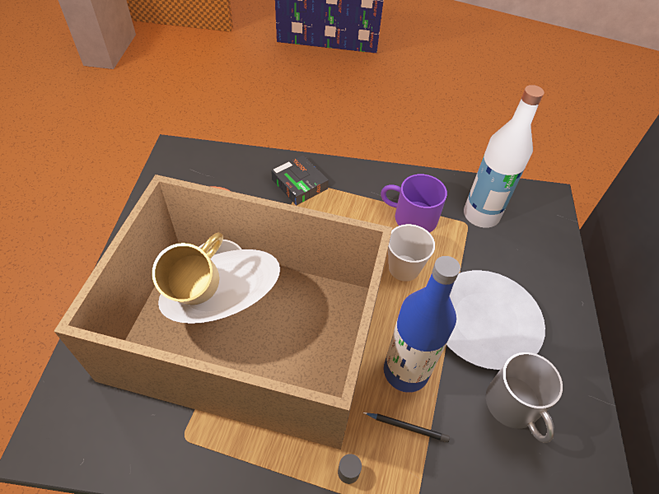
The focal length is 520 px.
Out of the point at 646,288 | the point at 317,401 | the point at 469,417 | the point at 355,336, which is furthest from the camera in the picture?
the point at 646,288

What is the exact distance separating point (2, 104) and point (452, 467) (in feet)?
8.15

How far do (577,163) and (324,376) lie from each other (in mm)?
1895

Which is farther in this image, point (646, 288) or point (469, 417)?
point (646, 288)

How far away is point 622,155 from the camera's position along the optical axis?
2316 millimetres

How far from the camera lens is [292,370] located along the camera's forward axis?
84.0 centimetres

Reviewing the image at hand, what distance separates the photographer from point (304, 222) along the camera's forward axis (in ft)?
2.75

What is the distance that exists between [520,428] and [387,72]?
2.15 meters

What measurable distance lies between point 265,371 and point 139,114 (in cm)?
186.3

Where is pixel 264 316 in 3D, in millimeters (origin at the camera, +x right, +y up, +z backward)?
(-112, -120, -898)

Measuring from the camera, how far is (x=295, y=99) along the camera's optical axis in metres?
2.46

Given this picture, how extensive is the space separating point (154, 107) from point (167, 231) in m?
1.66

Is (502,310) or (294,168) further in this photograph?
(294,168)

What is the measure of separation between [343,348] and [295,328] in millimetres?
89

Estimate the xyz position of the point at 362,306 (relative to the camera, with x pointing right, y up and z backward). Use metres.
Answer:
(0.059, -0.106, -0.918)

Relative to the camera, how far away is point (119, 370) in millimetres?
741

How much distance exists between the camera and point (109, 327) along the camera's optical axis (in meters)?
0.80

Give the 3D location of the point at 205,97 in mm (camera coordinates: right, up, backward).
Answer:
(-582, 702, -2435)

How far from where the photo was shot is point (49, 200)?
202.1 centimetres

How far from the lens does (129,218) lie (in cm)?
80.1

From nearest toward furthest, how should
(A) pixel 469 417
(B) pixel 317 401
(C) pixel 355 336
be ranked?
(B) pixel 317 401 < (A) pixel 469 417 < (C) pixel 355 336

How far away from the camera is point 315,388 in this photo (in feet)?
2.71

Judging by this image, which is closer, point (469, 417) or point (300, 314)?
point (469, 417)
